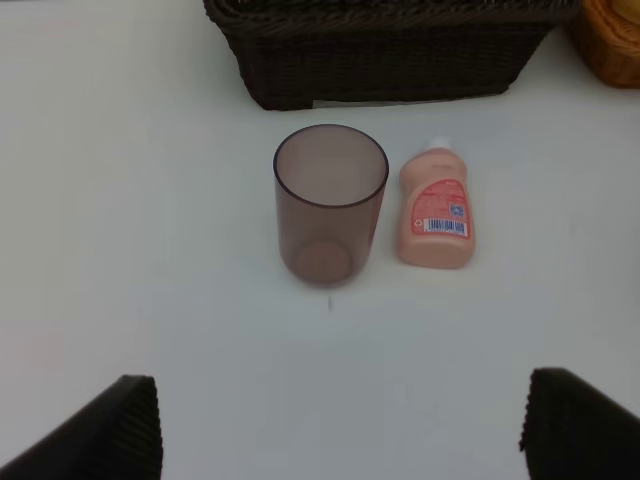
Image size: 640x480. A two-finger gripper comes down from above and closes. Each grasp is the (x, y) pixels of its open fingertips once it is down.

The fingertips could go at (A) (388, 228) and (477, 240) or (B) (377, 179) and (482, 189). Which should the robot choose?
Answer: B

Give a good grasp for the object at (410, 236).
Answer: [[380, 192], [489, 228]]

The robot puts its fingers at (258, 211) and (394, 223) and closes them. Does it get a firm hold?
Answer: Yes

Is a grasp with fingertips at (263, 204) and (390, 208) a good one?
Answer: Yes

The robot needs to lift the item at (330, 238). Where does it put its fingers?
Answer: [[256, 198], [397, 210]]

